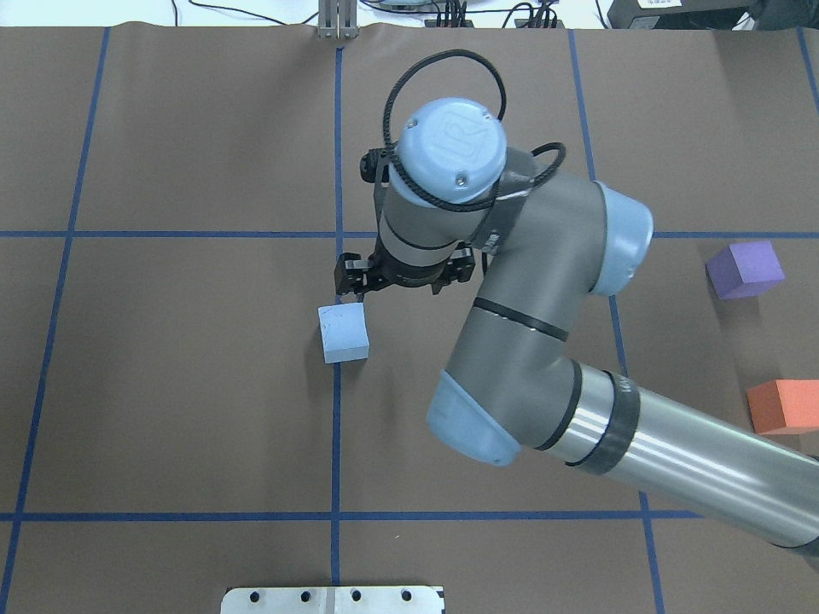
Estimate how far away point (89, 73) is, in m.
1.00
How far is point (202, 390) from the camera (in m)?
0.81
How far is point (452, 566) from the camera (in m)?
0.74
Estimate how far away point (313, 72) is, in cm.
101.4
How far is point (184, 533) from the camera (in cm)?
74.9
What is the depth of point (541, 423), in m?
0.43
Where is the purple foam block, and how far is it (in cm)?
(742, 269), 82.2 cm
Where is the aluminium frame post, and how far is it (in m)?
(337, 20), 0.989 m
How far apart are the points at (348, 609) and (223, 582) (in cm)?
15.7
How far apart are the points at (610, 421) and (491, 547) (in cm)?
38.7
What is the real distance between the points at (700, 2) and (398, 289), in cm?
84.7
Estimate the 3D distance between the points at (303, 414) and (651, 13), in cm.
98.8
